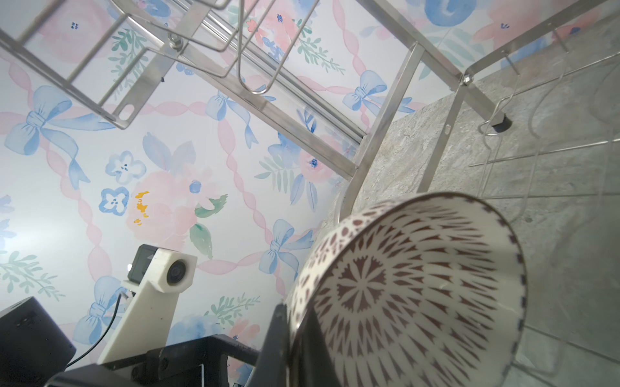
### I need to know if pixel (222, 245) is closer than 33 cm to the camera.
no

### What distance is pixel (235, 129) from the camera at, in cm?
around 57 cm

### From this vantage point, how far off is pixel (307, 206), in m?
around 0.63 m

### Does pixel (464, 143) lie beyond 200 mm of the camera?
yes

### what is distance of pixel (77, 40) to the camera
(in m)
around 0.48 m

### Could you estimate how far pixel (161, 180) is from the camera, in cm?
around 51 cm

